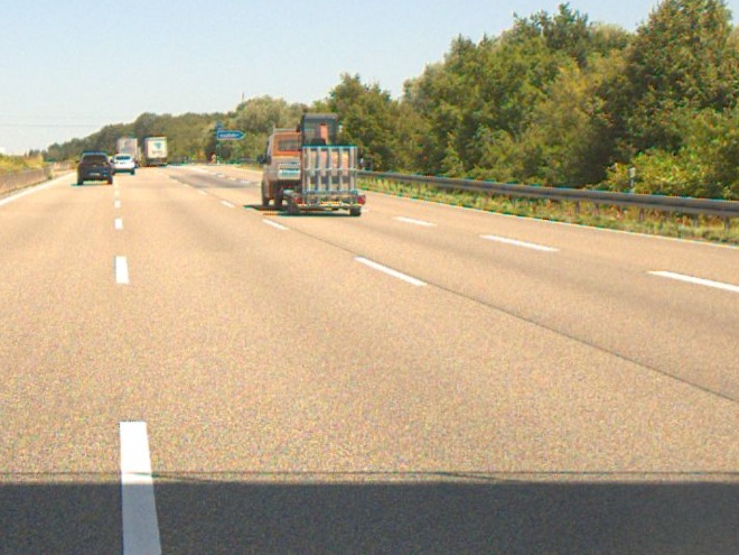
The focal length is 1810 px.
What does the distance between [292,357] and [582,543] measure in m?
6.98

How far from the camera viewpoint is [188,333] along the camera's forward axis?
631 inches

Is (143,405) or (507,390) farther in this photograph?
(507,390)

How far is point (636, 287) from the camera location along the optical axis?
22667mm

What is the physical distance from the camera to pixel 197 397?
1180cm

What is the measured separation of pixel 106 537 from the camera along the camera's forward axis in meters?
7.43

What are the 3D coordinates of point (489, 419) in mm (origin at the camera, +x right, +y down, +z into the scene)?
(713, 815, 11127)

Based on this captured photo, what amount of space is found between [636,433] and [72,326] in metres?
7.52

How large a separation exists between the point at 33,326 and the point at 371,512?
900 centimetres

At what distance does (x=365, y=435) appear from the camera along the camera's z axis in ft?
33.6

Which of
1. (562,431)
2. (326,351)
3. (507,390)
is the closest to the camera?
(562,431)

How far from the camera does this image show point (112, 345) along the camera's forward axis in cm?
1494

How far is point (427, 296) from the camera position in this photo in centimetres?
2063

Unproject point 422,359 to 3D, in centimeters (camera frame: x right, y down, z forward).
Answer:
(41, 60, 1424)

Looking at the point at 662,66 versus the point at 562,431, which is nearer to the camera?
the point at 562,431

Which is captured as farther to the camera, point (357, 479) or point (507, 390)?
point (507, 390)

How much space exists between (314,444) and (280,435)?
36 centimetres

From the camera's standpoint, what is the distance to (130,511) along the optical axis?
7.89 m

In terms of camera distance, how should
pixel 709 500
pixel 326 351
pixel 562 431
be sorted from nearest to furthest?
pixel 709 500, pixel 562 431, pixel 326 351

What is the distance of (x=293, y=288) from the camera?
71.2ft

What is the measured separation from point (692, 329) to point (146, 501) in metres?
9.99

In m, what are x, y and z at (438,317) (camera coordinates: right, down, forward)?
(0.66, 0.37, 18.02)

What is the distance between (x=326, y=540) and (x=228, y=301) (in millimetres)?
12629
